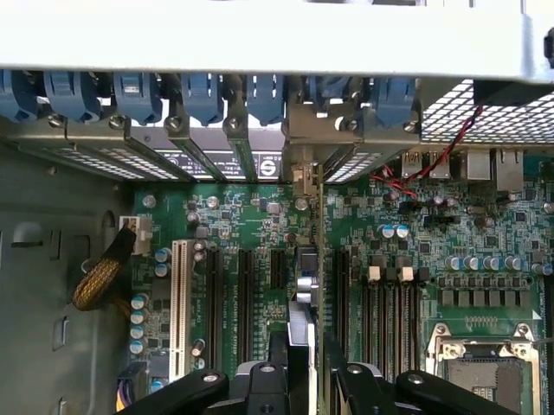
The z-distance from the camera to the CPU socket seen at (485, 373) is 0.222m.
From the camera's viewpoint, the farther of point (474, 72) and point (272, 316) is point (272, 316).
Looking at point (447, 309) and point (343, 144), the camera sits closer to point (343, 144).
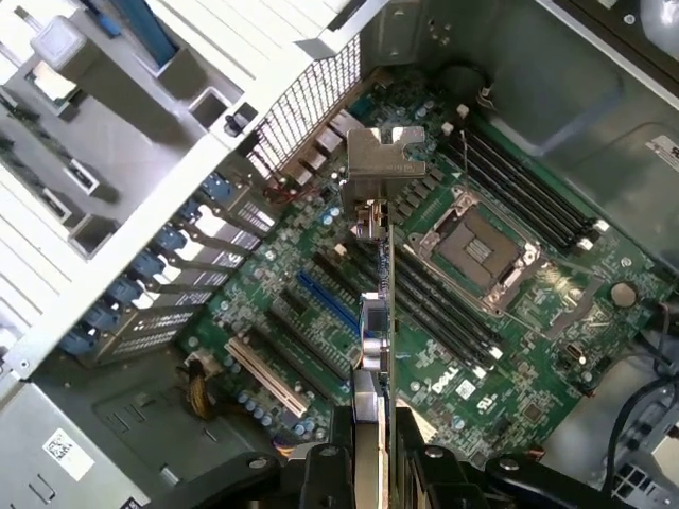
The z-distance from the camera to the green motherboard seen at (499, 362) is 0.342m.
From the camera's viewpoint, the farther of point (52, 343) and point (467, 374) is point (467, 374).
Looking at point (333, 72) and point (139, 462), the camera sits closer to point (139, 462).
